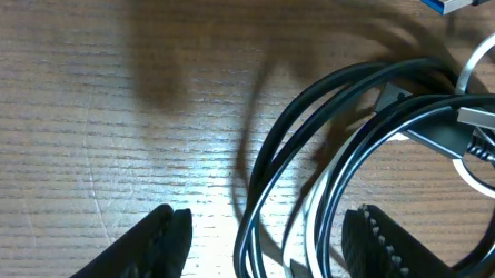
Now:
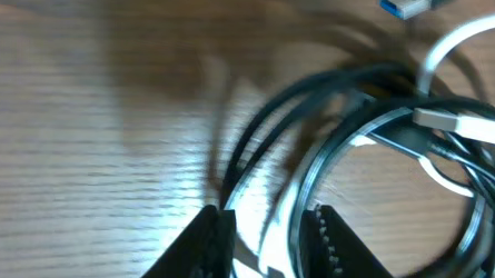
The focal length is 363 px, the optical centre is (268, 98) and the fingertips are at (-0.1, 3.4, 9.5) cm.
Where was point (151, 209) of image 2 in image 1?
[180, 195]
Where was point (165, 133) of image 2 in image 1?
[196, 120]
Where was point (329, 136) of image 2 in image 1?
[364, 130]
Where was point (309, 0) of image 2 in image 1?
out of view
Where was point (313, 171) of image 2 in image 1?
[345, 165]
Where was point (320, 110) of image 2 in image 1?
[355, 103]
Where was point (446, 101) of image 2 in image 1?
[486, 100]
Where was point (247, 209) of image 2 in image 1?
[273, 200]
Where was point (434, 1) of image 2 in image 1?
out of view
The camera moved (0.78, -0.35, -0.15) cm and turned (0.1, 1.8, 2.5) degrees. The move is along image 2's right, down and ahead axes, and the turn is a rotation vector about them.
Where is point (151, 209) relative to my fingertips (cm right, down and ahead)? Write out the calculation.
Match in image 1: (180, 195)
Lens distortion: small
Without the rotation = (180, 195) rotated by (-0.1, -1.8, -2.5) degrees = (172, 200)
Disparity in x = 172 − 151 = 21 px
Pixels from centre = 172 − 268 = -96 px
Depth = (focal length × move right − pixels from centre × move ahead) ÷ disparity = (363 × 0.78 − (-96) × (-0.15)) ÷ 21 = (283.14 − 14.4) ÷ 21 = 268.74 ÷ 21 = 12.8 cm
Right of the camera = (x − centre x) × depth ÷ focal length = (151 − 268) × 12.8 ÷ 363 = -4.1 cm
Down from the camera = (y − centre y) × depth ÷ focal length = (209 − 98) × 12.8 ÷ 363 = 3.9 cm
From the fingertips = (right, down, depth) − fingertips = (-4.1, 3.9, 12.8) − (-0.1, 3.4, 9.5) = (-4.0, 0.5, 3.3) cm
Between the fingers? no
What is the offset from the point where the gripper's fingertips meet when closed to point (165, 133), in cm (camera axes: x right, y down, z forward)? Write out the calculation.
Match in image 1: (196, 120)
Lens distortion: small
Without the rotation = (196, 120) rotated by (-0.1, -1.8, -2.5) degrees = (185, 124)
Disparity in x = 185 − 165 = 20 px
Pixels from centre = 185 − 268 = -83 px
Depth = (focal length × move right − pixels from centre × move ahead) ÷ disparity = (363 × 0.78 − (-83) × (-0.15)) ÷ 20 = (283.14 − 12.45) ÷ 20 = 270.69 ÷ 20 = 13.5 cm
Right of the camera = (x − centre x) × depth ÷ focal length = (165 − 268) × 13.5 ÷ 363 = -3.8 cm
Down from the camera = (y − centre y) × depth ÷ focal length = (133 − 98) × 13.5 ÷ 363 = 1.3 cm
From the fingertips = (right, down, depth) − fingertips = (-3.8, 1.3, 13.5) − (-0.1, 3.4, 9.5) = (-3.7, -2.1, 4.0) cm
Between the fingers? no
